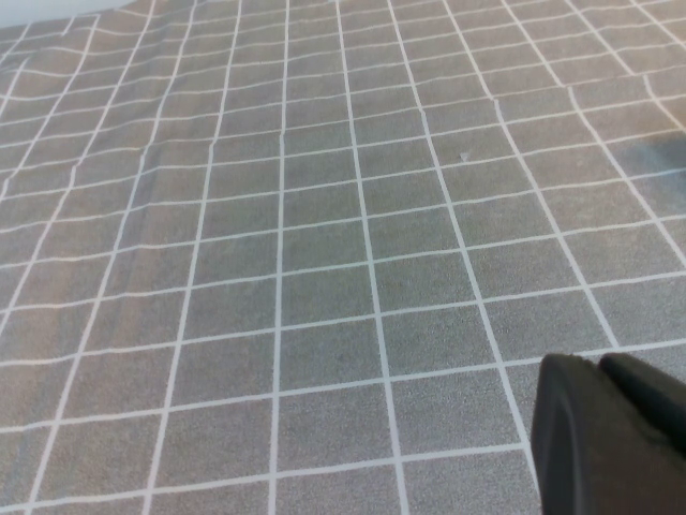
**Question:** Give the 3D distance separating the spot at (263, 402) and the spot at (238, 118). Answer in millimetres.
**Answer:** 285 millimetres

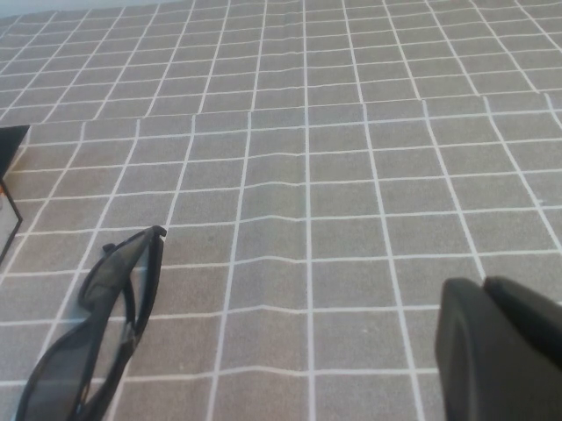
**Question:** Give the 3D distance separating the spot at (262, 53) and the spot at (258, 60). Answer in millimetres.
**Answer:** 18 millimetres

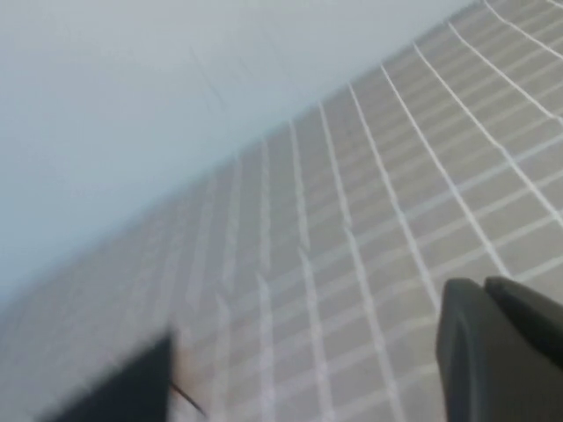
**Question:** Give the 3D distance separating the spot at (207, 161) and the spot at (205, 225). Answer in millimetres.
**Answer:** 140 millimetres

